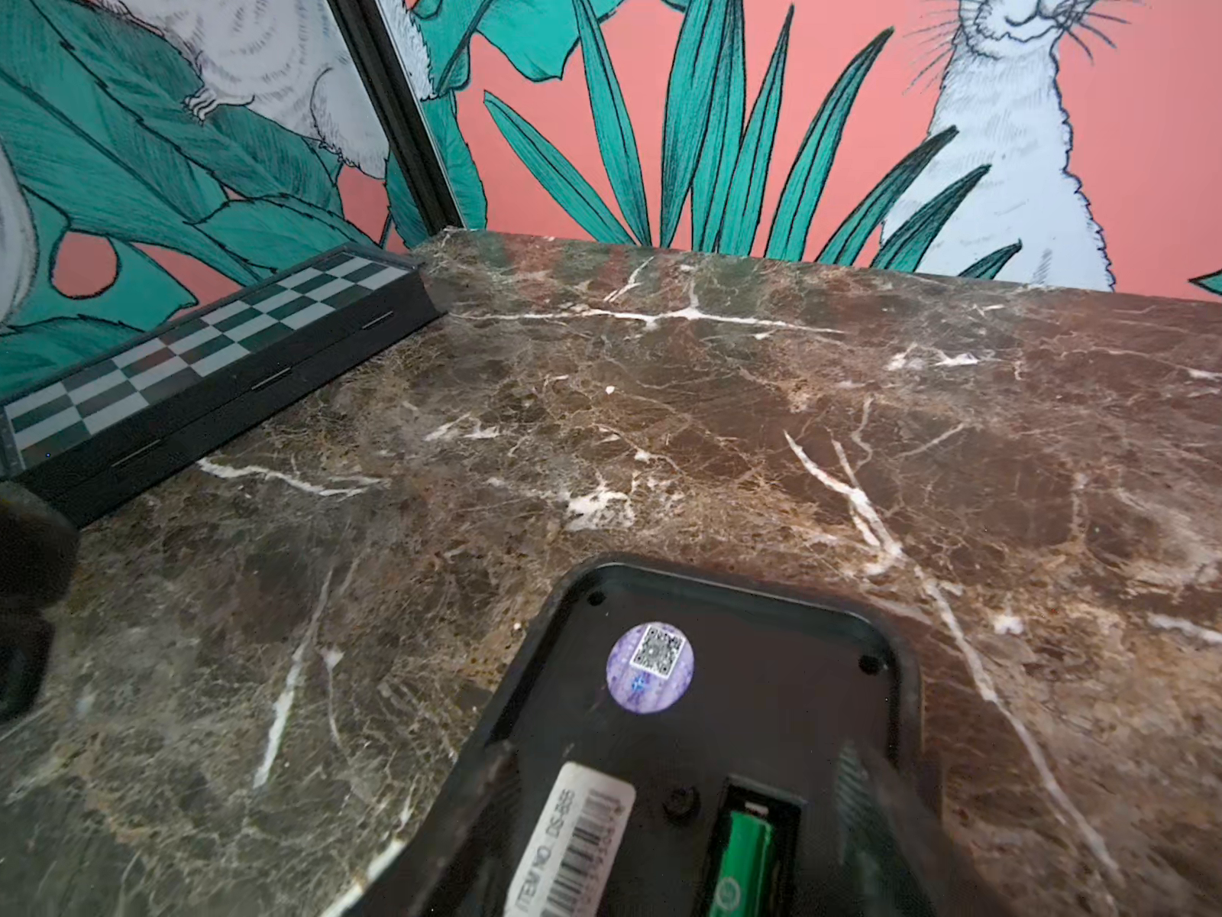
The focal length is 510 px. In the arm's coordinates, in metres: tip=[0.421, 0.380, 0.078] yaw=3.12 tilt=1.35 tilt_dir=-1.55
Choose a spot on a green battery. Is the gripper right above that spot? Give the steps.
Green battery: pixel (754, 867)
Where the gripper would land: (693, 810)
Gap right in the picture ~ 0.011 m
Gap up in the picture ~ -0.010 m
Picture right, in the arm's axes = (cos(yaw), sin(yaw)) = (cos(3.12), sin(3.12)) = (-1.000, 0.022)
Picture up, in the arm's axes = (-sin(yaw), cos(yaw)) = (-0.022, -1.000)
Move = gap right * picture right + gap up * picture up = 0.011 * (-1.000, 0.022) + (-0.010) * (-0.022, -1.000) = (-0.011, 0.010) m
New position = tip + move = (0.421, 0.380) + (-0.011, 0.010) = (0.410, 0.390) m
Distance to move = sqrt((-0.011)**2 + 0.010**2) = 0.015 m
Lined up (within 0.02 m)? 0.015 < 0.02, so yes
